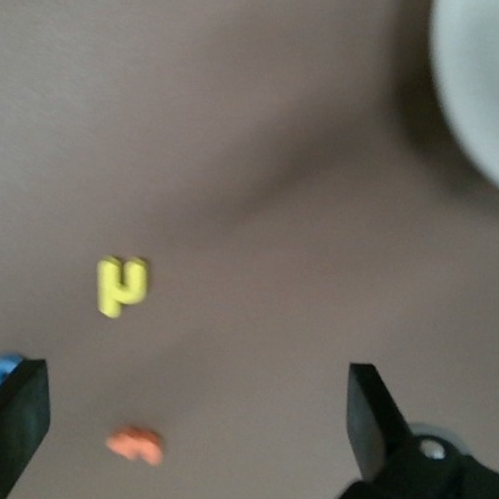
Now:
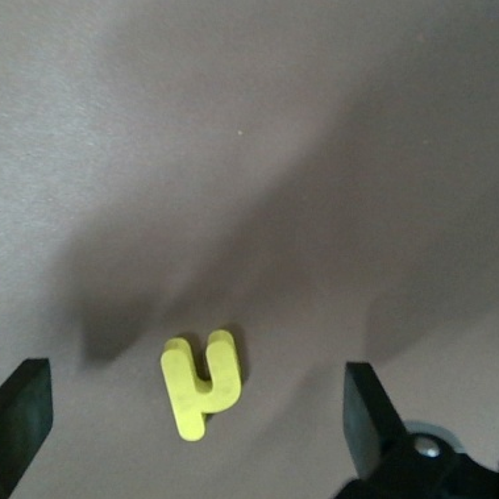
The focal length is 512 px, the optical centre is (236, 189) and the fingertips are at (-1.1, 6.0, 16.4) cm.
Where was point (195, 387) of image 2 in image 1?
[116, 286]
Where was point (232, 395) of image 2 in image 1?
[139, 297]
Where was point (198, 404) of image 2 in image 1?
[115, 296]
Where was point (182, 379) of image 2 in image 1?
[108, 279]
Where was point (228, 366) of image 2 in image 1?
[140, 281]
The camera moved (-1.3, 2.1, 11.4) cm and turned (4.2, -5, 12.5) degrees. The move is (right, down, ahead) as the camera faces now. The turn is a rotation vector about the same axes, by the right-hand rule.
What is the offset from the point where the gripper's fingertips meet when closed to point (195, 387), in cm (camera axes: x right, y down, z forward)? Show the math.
In image 1: (116, 286)
Lens distortion: small
Corrected for the turn = (116, 286) rotated by (-4.2, 5, -12.5) degrees = (188, 343)
Disparity in y = 343 - 387 = -44 px
Pixels from centre = 343 - 189 = 154 px
Depth = (focal length × move down - pixels from centre × move ahead) / disparity = (512 × 2.1 - 154 × 11.4) / (-44) = (1075.2 - 1755.6) / (-44) = -680.4 / (-44) = 15.5 cm
Right of the camera = (x - centre x) × depth / focal length = (195 - 236) × 15.5 / 512 = -1.2 cm
Down from the camera = (y - centre y) × depth / focal length = (387 - 189) × 15.5 / 512 = 6.0 cm
From the fingertips = (right, down, depth) - fingertips = (-1.2, 6.0, 15.5) - (-1.1, 6.0, 16.4) = (-0.1, 0.0, -0.9) cm
Between the fingers? yes
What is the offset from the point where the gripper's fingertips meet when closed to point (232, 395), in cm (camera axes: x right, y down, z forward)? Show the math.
In image 1: (139, 297)
Lens distortion: small
Corrected for the turn = (139, 297) rotated by (-4.2, 5, -12.5) degrees = (213, 349)
Disparity in y = 349 - 395 = -46 px
Pixels from centre = 349 - 189 = 160 px
Depth = (focal length × move down - pixels from centre × move ahead) / disparity = (512 × 2.1 - 160 × 11.4) / (-46) = (1075.2 - 1824) / (-46) = -748.8 / (-46) = 16.3 cm
Right of the camera = (x - centre x) × depth / focal length = (232 - 236) × 16.3 / 512 = -0.1 cm
Down from the camera = (y - centre y) × depth / focal length = (395 - 189) × 16.3 / 512 = 6.6 cm
From the fingertips = (right, down, depth) - fingertips = (-0.1, 6.6, 16.3) - (-1.1, 6.0, 16.4) = (1.0, 0.6, -0.1) cm
Between the fingers? yes
